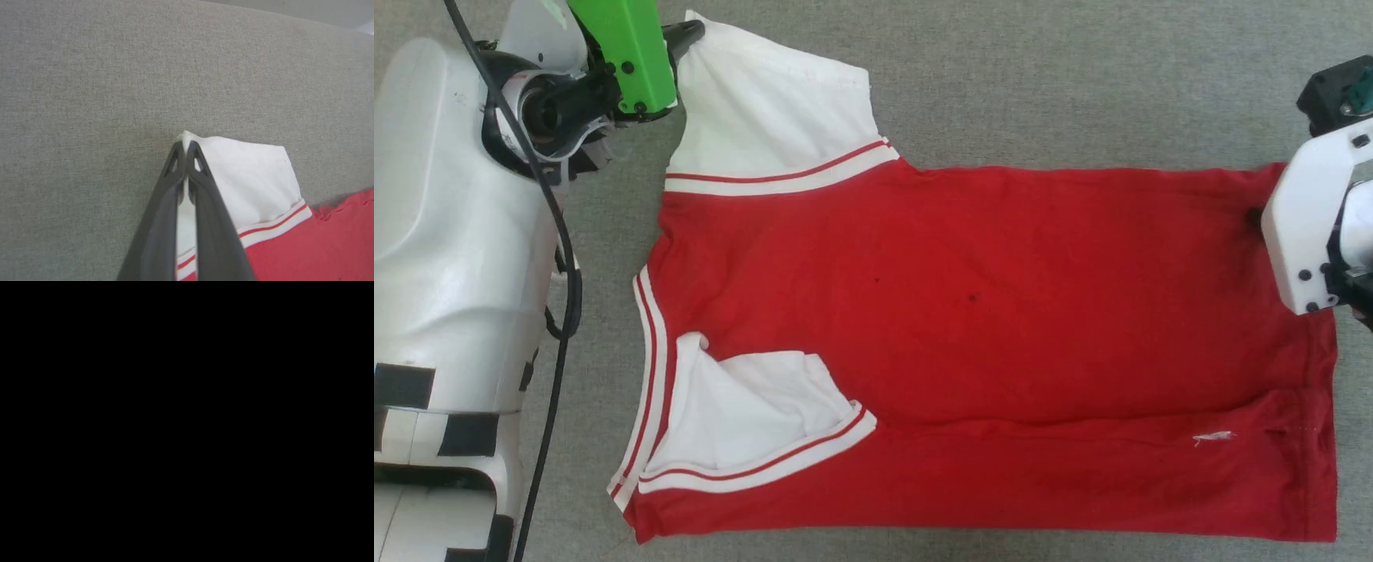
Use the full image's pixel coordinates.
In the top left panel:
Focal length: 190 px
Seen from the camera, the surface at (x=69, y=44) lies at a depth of 13.8 cm.
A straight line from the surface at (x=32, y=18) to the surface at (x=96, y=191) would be 14.2 cm long.
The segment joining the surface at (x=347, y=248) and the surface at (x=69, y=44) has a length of 33.7 cm.
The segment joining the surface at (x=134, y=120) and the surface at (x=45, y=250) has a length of 11.1 cm.
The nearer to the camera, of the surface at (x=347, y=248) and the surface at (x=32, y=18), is the surface at (x=32, y=18).
